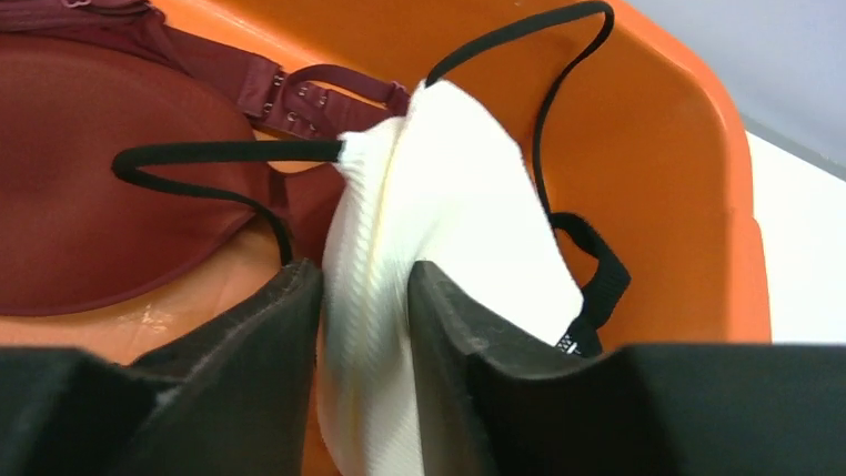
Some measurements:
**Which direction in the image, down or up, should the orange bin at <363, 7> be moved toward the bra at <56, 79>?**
down

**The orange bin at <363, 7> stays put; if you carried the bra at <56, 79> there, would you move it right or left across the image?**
right

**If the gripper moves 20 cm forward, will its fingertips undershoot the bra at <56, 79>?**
nope

